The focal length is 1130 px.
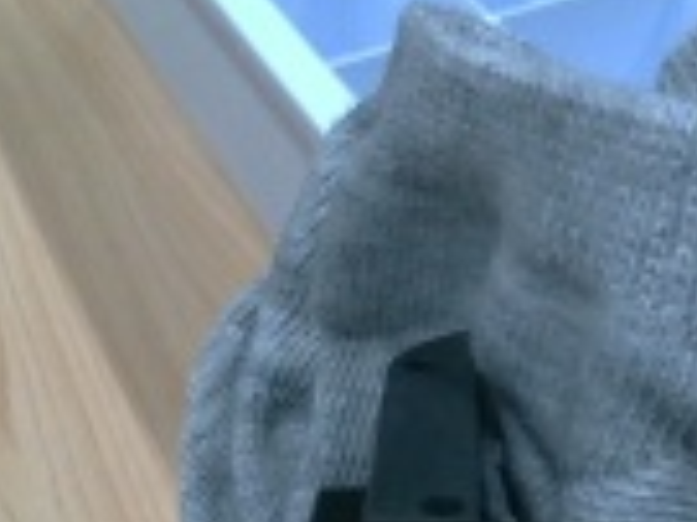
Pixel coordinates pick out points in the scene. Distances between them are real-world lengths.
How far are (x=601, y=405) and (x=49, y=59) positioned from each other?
29.9 centimetres

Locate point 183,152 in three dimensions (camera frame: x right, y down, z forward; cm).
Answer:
(-4.4, -2.9, 32.1)

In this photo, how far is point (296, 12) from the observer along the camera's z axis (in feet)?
1.077

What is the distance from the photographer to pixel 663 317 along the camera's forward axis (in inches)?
3.03

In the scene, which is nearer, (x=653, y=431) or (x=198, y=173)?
(x=653, y=431)

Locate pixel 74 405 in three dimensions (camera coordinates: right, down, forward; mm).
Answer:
(-60, 33, 258)

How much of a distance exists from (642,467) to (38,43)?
1.021 ft

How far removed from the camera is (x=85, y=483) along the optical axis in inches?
9.57

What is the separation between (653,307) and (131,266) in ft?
0.738

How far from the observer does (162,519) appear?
0.775 ft

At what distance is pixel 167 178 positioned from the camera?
313 millimetres

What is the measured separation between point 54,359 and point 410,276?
0.184 metres

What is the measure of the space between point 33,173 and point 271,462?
221mm

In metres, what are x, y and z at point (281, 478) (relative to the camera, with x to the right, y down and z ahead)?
(-0.006, 0.021, 0.111)

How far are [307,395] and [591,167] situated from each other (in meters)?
0.044

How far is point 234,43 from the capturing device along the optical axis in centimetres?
22.0

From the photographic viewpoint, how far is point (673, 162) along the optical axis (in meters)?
0.075

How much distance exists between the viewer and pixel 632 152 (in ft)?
0.251

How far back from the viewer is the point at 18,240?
0.296 m

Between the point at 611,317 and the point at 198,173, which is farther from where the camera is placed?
the point at 198,173
